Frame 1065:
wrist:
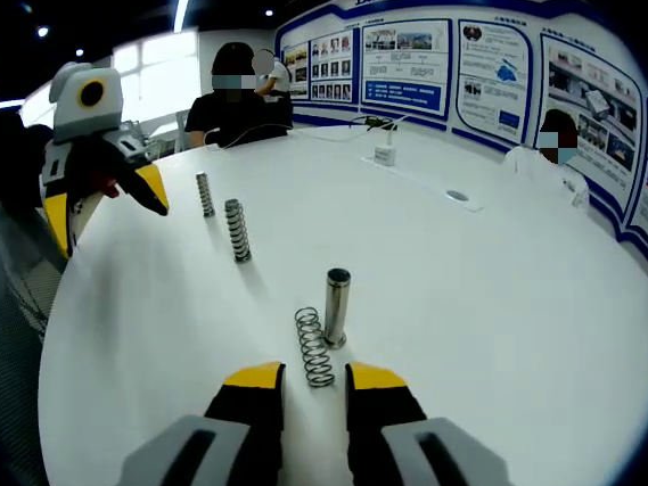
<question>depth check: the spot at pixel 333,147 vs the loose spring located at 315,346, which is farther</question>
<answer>the spot at pixel 333,147</answer>
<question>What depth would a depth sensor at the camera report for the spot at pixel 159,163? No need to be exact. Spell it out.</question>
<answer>fifty-five centimetres</answer>
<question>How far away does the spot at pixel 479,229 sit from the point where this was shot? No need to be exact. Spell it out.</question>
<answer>twenty-seven centimetres</answer>
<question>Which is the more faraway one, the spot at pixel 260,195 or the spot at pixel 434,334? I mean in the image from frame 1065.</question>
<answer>the spot at pixel 260,195</answer>
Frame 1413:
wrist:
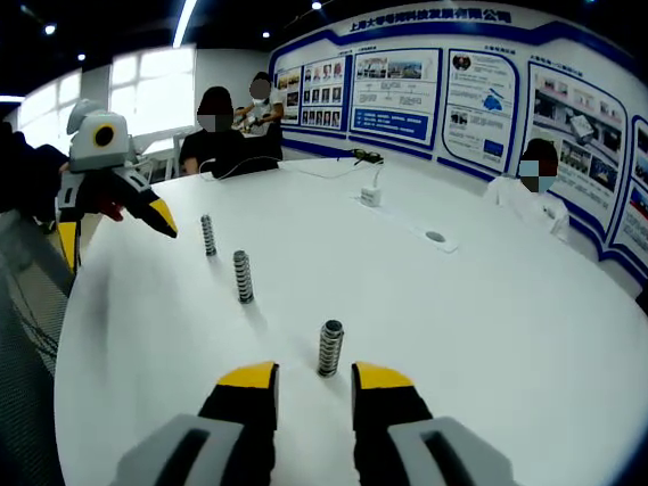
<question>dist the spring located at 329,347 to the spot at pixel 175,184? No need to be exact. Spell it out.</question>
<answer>sixty-nine centimetres</answer>
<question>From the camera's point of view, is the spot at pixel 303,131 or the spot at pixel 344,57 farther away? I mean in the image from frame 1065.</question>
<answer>the spot at pixel 344,57</answer>
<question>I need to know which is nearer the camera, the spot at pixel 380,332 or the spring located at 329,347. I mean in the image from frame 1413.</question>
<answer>the spring located at 329,347</answer>
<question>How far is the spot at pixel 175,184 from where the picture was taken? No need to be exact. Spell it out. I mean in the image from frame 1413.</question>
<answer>sixty-one centimetres</answer>
